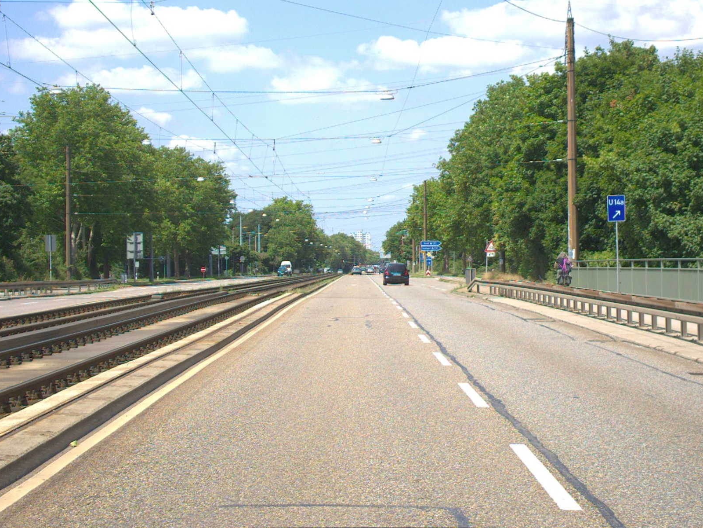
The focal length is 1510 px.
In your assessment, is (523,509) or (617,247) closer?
(523,509)

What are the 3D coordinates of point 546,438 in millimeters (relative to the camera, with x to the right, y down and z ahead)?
(1583, 1402, 12201)

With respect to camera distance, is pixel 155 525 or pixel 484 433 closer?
pixel 155 525

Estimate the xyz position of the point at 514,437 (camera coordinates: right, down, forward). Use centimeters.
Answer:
(132, 140, 1219)

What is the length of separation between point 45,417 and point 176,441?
1255 millimetres

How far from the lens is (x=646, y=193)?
5351cm

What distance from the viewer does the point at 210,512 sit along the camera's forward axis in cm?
880

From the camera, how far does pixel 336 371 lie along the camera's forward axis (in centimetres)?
1933

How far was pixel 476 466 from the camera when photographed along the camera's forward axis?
10723 mm

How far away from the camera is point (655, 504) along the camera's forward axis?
9061 millimetres

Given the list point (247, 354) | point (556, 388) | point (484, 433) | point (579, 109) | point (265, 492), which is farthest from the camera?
point (579, 109)

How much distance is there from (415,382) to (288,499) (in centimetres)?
861

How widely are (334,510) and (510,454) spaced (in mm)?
2790

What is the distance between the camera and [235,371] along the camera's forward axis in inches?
758

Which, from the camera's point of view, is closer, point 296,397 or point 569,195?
point 296,397

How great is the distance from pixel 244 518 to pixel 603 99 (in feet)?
223

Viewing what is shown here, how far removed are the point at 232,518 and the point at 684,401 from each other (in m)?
8.15

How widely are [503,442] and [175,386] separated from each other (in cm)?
585

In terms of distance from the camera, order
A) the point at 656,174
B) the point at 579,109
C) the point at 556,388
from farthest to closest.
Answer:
the point at 579,109, the point at 656,174, the point at 556,388

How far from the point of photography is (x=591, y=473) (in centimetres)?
1028

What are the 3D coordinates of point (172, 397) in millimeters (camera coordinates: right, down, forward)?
(-1855, 1368, 15619)

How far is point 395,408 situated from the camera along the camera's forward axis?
14654mm

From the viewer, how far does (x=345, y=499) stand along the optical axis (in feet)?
30.5
